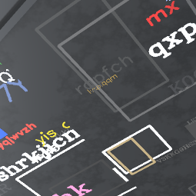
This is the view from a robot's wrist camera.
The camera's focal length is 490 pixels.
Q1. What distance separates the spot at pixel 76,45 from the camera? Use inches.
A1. Close to 15.1 inches.

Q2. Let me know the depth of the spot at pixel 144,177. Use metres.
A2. It's roughly 0.502 metres from the lens.

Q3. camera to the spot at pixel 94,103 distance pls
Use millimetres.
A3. I'd say 426 millimetres.

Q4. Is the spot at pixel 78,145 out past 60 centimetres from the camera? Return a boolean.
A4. False

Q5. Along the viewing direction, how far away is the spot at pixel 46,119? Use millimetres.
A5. 431 millimetres, roughly.

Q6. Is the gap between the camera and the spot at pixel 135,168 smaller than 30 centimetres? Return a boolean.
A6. False

